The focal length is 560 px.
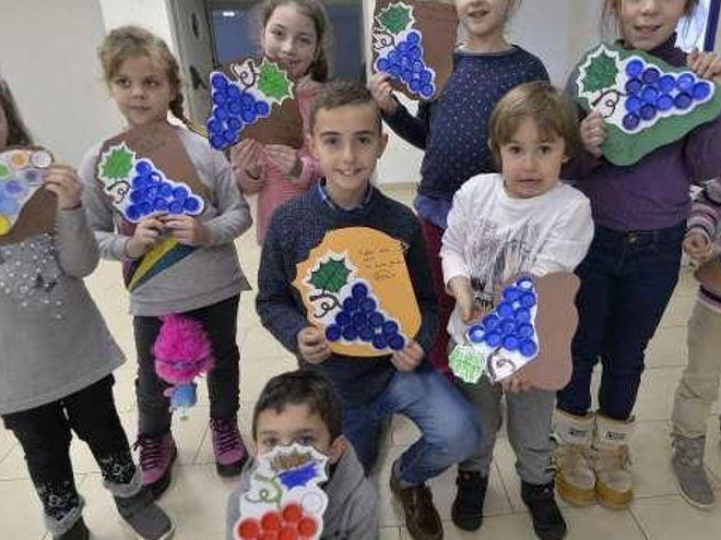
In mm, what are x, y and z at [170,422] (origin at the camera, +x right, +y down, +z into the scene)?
(-601, 488, 1824)

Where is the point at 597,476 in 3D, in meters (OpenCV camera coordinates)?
(0.67, 0.59, 1.55)

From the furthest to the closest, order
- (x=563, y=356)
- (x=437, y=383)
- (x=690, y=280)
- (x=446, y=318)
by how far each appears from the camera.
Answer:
(x=690, y=280) → (x=446, y=318) → (x=437, y=383) → (x=563, y=356)

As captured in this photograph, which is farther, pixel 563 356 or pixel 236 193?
pixel 236 193

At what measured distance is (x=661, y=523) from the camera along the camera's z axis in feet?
4.83

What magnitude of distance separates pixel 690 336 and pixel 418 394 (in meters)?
0.84

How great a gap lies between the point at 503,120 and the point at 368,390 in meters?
0.70

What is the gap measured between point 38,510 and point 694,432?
1927 millimetres

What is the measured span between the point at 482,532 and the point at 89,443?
104cm

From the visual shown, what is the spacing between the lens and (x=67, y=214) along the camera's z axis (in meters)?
1.20

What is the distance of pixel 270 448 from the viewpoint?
3.33 feet

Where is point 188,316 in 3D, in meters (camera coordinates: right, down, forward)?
(-0.46, 0.13, 1.54)

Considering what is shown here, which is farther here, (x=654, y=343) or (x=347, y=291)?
(x=654, y=343)

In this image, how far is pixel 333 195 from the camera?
1.28 meters

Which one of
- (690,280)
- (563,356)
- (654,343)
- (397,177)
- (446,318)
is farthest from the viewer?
(397,177)

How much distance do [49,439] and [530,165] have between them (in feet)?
4.13

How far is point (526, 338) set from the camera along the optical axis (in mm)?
1099

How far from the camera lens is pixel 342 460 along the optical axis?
1.09 metres

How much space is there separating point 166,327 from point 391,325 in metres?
0.62

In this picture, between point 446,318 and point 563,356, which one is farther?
point 446,318

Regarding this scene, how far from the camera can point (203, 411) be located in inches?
82.5

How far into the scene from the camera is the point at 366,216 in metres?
1.28

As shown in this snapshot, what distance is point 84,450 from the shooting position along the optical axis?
6.26 ft
